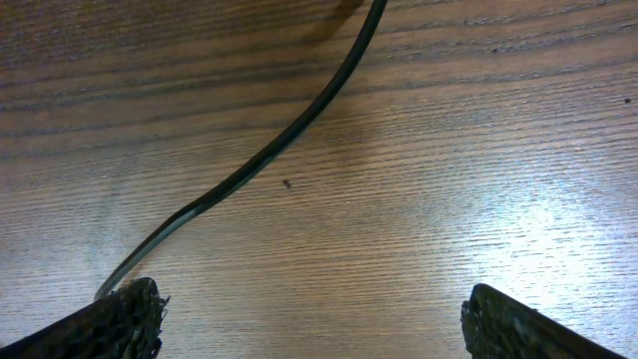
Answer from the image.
Along the camera's viewing axis, the spot at pixel (197,103) is 0.14 metres out.
When the spot at pixel (275,135) and the spot at pixel (114,319) are compared by camera distance, the farther is the spot at pixel (275,135).
Of the spot at pixel (259,106) and the spot at pixel (533,337), the more distant from the viewpoint is the spot at pixel (259,106).
